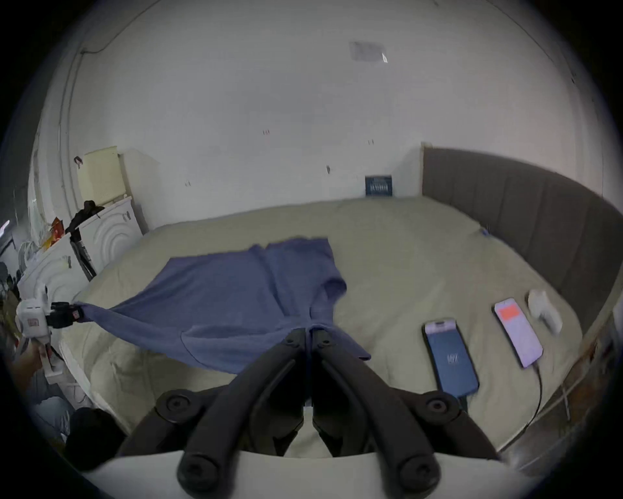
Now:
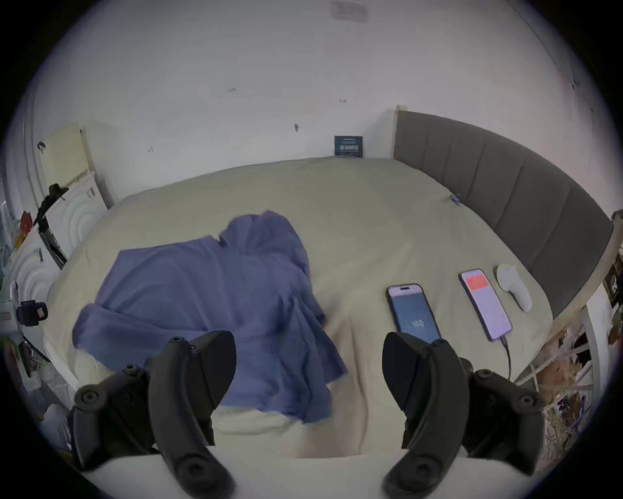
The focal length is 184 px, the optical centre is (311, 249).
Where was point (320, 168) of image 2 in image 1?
[353, 208]
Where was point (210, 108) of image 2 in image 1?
[247, 148]
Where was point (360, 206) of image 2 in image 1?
[394, 245]
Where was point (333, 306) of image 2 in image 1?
[370, 343]
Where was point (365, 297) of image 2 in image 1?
[401, 334]
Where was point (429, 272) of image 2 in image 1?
[463, 307]
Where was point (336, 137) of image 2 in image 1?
[366, 178]
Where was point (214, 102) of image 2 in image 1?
[250, 143]
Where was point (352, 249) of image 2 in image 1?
[388, 288]
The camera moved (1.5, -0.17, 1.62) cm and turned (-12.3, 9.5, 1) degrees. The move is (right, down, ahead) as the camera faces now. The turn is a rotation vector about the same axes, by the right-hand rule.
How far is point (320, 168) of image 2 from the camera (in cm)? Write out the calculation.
In image 1: (353, 208)
Lens distortion: small
With the camera's turn undone = (353, 208) rotated by (12.3, -9.5, -1) degrees = (323, 165)
Disparity in x = 323 - 320 = 3 px, too small to triangulate
Estimated depth ~ 79.0 cm
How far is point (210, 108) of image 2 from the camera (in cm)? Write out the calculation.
In image 1: (247, 148)
Lens distortion: too large to triangulate
Estimated depth ~ 71.7 cm
